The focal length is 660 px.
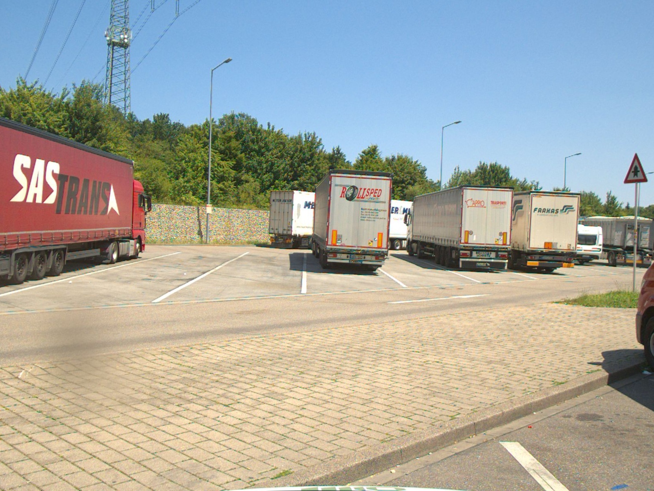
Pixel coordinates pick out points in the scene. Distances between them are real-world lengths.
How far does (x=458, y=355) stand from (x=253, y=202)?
48.3 meters

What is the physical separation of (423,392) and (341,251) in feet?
67.0

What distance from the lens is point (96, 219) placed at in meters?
23.2

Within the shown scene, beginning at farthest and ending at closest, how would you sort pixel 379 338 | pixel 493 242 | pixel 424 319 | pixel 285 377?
pixel 493 242 > pixel 424 319 > pixel 379 338 > pixel 285 377

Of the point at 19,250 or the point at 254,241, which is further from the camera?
the point at 254,241

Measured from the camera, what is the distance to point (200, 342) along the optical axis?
9.30m

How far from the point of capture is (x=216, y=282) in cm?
2077

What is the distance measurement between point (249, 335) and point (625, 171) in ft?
39.2

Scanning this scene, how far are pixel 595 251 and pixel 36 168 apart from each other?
1484 inches

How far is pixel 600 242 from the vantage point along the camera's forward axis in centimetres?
4516

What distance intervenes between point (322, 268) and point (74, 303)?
619 inches

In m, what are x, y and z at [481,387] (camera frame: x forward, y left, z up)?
(6.81, -1.59, -1.39)

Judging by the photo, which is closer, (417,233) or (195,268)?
(195,268)

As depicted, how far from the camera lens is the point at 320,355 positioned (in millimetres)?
7767

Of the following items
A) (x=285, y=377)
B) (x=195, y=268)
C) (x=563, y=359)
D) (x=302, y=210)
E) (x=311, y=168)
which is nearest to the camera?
(x=285, y=377)

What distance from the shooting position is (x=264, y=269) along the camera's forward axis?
87.5 ft

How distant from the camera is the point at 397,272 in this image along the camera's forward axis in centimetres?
2895

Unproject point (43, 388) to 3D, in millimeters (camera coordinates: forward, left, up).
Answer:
(5867, 2533, -1220)

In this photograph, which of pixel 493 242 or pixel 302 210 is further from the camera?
pixel 302 210

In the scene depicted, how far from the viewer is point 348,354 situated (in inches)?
324

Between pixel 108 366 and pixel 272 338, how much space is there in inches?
97.0

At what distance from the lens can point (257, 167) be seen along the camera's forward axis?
184 ft

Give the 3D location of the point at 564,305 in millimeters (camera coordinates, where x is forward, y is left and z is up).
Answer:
(14600, -5231, -1266)
